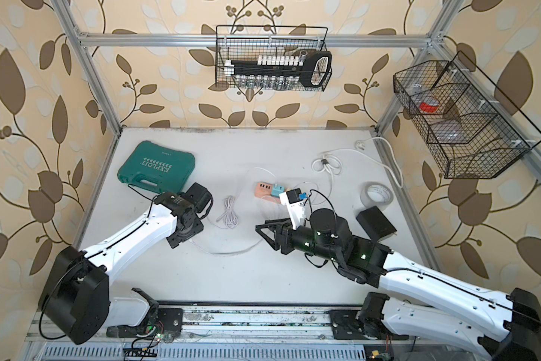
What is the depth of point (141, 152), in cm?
109.3
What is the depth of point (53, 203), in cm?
85.0
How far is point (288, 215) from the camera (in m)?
0.648
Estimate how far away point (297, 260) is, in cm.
88.9
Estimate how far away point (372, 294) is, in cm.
68.9
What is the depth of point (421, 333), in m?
0.566
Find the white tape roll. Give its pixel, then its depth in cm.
(375, 194), 100.8 cm
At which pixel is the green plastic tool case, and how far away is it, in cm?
(148, 164), 104.1 cm
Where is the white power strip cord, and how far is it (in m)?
(378, 148), 1.181 m
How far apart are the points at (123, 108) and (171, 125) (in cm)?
21.6
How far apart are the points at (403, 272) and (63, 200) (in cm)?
94.9
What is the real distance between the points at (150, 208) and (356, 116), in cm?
99.9
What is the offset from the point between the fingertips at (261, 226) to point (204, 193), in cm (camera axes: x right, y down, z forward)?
-14.6, -9.2, -3.4
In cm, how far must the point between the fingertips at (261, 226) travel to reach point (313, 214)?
18.3
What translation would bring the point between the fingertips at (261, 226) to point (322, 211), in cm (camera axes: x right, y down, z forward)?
11.3, -6.8, -14.7
